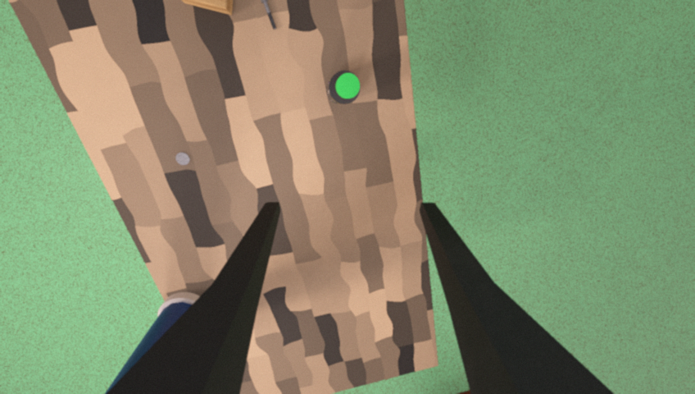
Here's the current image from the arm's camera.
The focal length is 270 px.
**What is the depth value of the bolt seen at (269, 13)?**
0.398 m.

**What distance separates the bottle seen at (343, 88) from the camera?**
0.344 m.

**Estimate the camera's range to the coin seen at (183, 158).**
0.453 m.

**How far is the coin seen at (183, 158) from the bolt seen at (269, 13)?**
0.267 m.

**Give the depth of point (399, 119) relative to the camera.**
0.480 m.

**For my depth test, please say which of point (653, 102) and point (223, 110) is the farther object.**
Point (653, 102).

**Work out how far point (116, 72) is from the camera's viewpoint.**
0.404 m.

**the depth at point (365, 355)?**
0.650 m.

